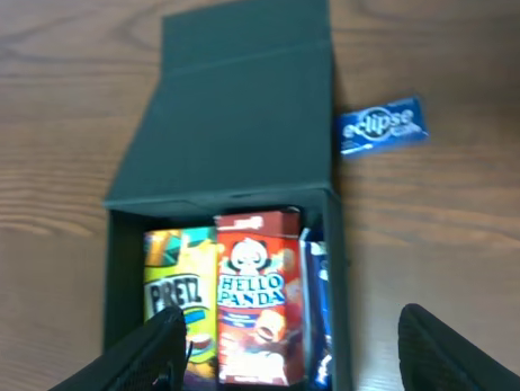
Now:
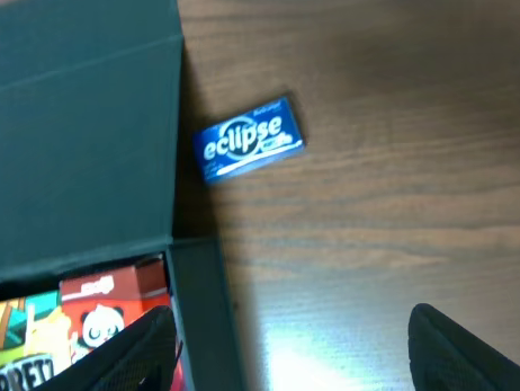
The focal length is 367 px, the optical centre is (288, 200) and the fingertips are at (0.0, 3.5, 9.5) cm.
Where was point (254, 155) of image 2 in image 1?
[386, 138]
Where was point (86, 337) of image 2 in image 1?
[234, 261]
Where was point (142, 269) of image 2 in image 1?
[286, 215]
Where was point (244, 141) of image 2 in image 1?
[379, 126]
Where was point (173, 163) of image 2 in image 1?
[328, 132]
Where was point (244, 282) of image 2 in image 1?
[360, 244]
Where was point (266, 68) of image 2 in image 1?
[398, 72]
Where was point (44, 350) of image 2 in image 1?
[192, 272]
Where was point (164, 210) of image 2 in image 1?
[322, 161]
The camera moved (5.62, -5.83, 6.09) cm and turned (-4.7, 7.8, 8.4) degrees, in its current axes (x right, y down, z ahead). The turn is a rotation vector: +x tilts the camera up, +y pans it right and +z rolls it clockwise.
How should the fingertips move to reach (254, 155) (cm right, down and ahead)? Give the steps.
Match in image 1: (386, 138)
Lens distortion: small
Without the rotation = (386, 138) rotated by (4.7, -7.8, -8.4) degrees = (323, 99)
Parallax in x = 323 - 254 = 69 px
Pixels from centre = 323 - 288 = 35 px
Depth = (focal length * move right - pixels from centre * move ahead) / parallax = (367 * 5.62 - 35 * 6.09) / 69 = (2062.54 - 213.15) / 69 = 1849.39 / 69 = 26.8 cm
Right of the camera = (x - centre x) * depth / focal length = (254 - 288) * 26.8 / 367 = -2.5 cm
Down from the camera = (y - centre y) * depth / focal length = (155 - 200) * 26.8 / 367 = -3.3 cm
From the fingertips = (right, down, depth) - fingertips = (-2.5, -3.3, 26.8) - (0.0, 3.5, 9.5) = (-2.5, -6.8, 17.3) cm
Between the fingers? no
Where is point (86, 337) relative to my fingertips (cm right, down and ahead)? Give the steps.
Match in image 1: (234, 261)
Lens distortion: small
Without the rotation = (234, 261) rotated by (4.7, -7.8, -8.4) degrees = (190, 243)
Parallax in x = 190 - 86 = 104 px
Pixels from centre = 190 - 288 = -98 px
Depth = (focal length * move right - pixels from centre * move ahead) / parallax = (367 * 5.62 - (-98) * 6.09) / 104 = (2062.54 - (-596.82)) / 104 = 2659.36 / 104 = 25.6 cm
Right of the camera ~ -14.3 cm
Down from the camera ~ 9.7 cm
From the fingertips = (right, down, depth) - fingertips = (-14.3, 9.7, 25.6) - (0.0, 3.5, 9.5) = (-14.3, 6.2, 16.1) cm
Between the fingers? no
